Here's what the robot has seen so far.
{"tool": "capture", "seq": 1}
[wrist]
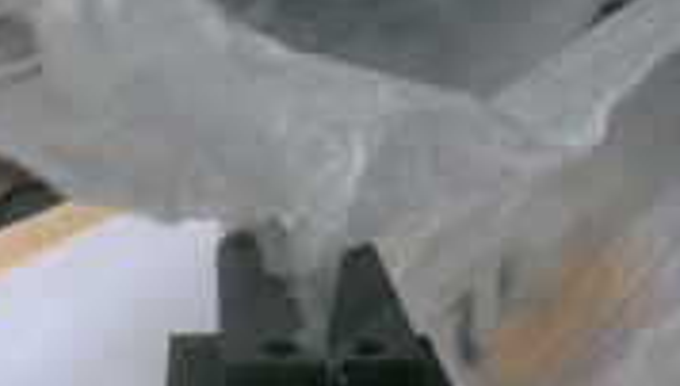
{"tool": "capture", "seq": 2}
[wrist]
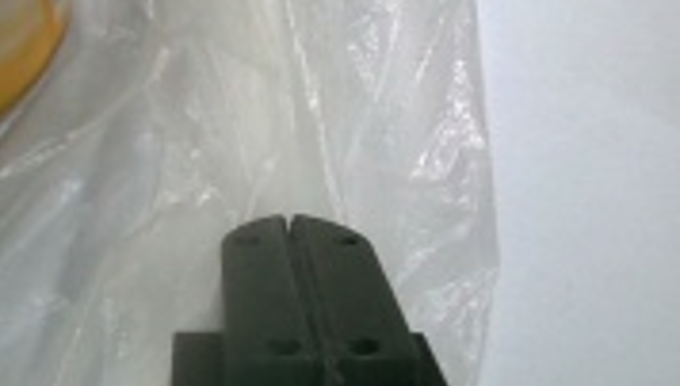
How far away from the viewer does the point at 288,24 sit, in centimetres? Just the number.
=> 13.9
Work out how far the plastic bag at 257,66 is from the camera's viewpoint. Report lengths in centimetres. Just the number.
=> 13.4
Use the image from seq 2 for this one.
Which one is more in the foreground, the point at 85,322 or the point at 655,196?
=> point at 85,322
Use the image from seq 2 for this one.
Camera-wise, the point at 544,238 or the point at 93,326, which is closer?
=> point at 93,326
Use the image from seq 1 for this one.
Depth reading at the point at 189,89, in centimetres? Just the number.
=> 11.7
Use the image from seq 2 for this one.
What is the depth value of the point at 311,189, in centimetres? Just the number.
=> 12.0
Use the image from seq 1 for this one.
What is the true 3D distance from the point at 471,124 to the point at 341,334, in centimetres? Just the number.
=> 5.3
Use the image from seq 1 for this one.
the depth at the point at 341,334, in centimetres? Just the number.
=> 8.7
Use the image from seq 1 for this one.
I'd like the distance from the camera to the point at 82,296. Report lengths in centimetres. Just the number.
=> 48.3
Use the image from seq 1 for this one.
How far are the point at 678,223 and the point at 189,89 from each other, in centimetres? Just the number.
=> 10.8
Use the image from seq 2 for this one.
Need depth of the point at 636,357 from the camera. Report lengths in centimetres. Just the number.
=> 12.6
